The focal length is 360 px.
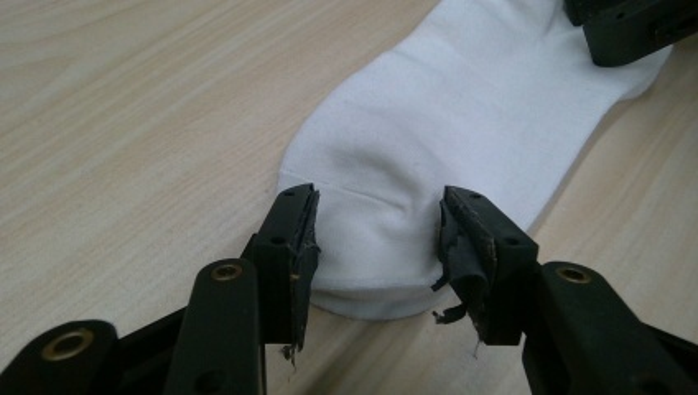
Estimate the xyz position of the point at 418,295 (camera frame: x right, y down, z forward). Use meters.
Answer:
(0.018, 0.026, 0.094)

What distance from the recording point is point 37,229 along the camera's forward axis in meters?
0.109

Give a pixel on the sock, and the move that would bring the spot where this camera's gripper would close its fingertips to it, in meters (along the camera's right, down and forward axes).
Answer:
(461, 107), offset (0.035, -0.043, 0.029)

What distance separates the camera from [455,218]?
0.307ft

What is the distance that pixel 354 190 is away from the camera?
11.0 centimetres

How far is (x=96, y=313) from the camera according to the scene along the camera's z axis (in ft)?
0.329

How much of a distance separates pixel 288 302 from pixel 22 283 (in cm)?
8.8

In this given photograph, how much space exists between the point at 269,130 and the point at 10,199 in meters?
0.084

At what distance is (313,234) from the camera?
90 millimetres

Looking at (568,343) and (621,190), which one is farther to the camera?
(621,190)

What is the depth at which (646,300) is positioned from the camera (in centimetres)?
11.5

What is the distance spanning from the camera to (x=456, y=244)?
85 millimetres

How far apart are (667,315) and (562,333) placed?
0.091m

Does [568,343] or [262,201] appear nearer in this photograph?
[568,343]

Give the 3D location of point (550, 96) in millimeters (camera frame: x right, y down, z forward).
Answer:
(85, -43, 150)

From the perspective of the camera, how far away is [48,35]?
145 millimetres

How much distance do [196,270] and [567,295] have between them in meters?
0.096

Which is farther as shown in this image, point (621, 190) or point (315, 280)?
point (621, 190)
